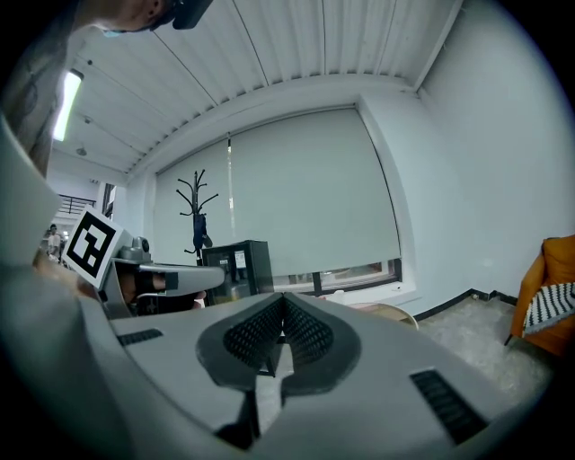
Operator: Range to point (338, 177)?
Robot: 1.331 m, roughly.
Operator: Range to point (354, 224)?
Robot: 1.256 m, roughly.
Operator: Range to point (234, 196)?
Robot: 1.556 m, roughly.
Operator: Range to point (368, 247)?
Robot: 1.206 m, roughly.
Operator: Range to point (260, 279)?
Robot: 0.921 m, roughly.
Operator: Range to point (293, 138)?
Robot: 1.482 m, roughly.
